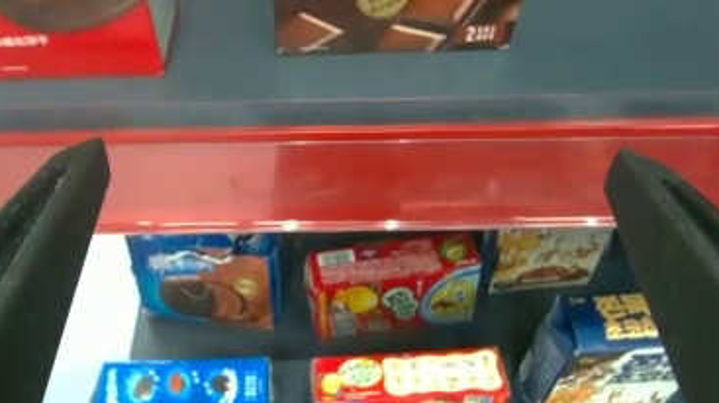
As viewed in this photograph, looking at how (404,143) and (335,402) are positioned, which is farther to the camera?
(335,402)

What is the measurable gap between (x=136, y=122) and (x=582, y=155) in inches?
6.25

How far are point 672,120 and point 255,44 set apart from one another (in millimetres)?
153

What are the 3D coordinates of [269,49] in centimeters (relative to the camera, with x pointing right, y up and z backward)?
(-3.5, 5.8, -24.5)

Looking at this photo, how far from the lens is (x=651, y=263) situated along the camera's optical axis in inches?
4.62

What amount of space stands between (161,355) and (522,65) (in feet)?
1.542

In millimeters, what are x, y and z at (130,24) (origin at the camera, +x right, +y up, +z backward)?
(-80, 62, -218)

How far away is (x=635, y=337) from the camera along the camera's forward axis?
1.485 ft

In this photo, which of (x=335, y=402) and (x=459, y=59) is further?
(x=335, y=402)

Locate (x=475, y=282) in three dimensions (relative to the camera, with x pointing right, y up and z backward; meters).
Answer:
(0.101, -0.073, -0.582)

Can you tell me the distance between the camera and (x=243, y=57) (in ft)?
0.790

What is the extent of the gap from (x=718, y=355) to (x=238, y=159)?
0.537ft

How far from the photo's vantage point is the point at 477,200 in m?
0.238

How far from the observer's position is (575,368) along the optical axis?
47.2 centimetres

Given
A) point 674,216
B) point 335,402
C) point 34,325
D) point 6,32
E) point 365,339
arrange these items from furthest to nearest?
1. point 365,339
2. point 335,402
3. point 6,32
4. point 674,216
5. point 34,325

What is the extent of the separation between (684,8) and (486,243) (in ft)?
1.173

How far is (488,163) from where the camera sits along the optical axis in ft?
0.759

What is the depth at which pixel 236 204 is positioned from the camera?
23.3cm

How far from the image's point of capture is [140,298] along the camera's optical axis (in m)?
0.636

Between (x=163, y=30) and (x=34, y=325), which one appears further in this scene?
(x=163, y=30)

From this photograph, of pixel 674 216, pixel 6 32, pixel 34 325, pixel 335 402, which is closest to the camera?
pixel 34 325

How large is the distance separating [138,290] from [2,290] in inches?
23.26

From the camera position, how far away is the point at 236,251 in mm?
551
